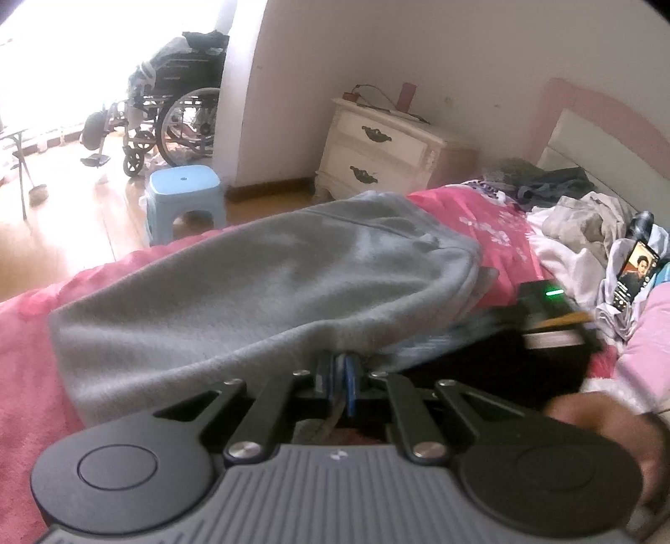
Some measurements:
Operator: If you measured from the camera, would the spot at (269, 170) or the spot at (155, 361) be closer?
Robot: The spot at (155, 361)
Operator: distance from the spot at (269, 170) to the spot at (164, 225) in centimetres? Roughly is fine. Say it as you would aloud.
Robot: Sixty-five centimetres
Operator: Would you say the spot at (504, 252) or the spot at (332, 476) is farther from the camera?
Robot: The spot at (504, 252)
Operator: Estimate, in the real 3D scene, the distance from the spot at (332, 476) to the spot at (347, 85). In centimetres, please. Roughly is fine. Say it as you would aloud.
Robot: One hundred fifty-four centimetres
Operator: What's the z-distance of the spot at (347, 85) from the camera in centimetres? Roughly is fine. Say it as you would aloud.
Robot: One hundred twenty-four centimetres
